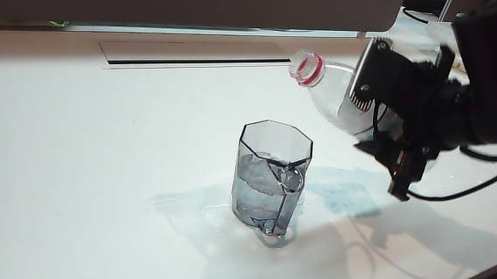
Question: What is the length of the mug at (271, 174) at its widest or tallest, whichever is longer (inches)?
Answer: 4.9

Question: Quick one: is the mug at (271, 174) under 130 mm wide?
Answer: Yes

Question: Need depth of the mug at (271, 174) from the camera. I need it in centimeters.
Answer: 40.1

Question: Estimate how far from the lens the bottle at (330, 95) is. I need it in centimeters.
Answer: 41.5

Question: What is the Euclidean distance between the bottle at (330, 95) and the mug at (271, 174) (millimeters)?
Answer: 103

